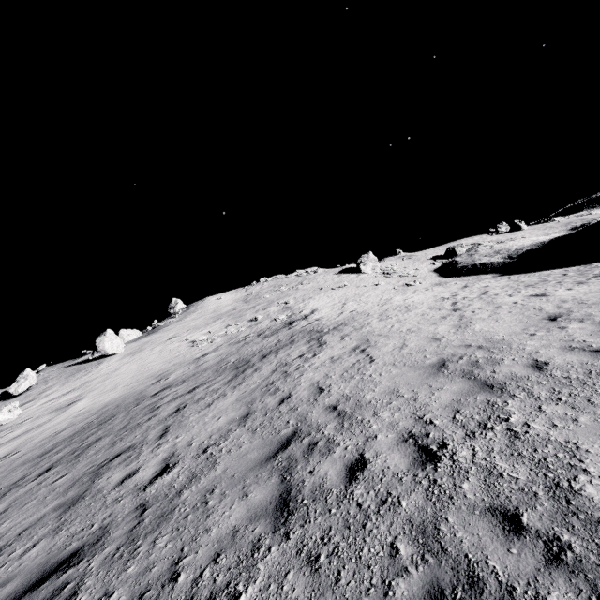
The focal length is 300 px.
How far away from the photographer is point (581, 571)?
2.24 m

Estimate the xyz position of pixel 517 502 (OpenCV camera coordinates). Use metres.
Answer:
(2.18, 2.03, 3.01)

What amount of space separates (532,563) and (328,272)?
1913 inches

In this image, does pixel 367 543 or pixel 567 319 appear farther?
pixel 567 319

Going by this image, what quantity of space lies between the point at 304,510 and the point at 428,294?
21.2 metres

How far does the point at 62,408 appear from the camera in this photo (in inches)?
711

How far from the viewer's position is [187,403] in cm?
1117

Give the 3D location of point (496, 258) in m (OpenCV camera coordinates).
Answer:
(20.63, -4.38, 31.52)

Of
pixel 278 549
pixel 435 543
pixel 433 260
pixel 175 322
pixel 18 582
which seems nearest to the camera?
pixel 435 543

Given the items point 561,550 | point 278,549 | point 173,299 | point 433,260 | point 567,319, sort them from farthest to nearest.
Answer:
point 173,299 → point 433,260 → point 567,319 → point 278,549 → point 561,550

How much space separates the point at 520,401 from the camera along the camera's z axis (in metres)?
4.74

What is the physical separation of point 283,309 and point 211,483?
2601cm

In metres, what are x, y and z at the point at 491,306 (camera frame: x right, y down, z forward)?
(7.98, 0.25, 12.48)

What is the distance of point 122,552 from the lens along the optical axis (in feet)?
14.9

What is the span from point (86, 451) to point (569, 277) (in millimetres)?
24591

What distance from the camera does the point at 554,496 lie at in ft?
9.62

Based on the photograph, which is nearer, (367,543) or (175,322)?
(367,543)

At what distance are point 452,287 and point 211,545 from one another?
1008 inches

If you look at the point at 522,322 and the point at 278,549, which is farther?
the point at 522,322

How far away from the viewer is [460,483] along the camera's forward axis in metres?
3.50

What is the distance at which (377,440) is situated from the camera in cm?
495

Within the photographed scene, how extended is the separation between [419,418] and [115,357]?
1158 inches

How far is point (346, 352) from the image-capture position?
433 inches
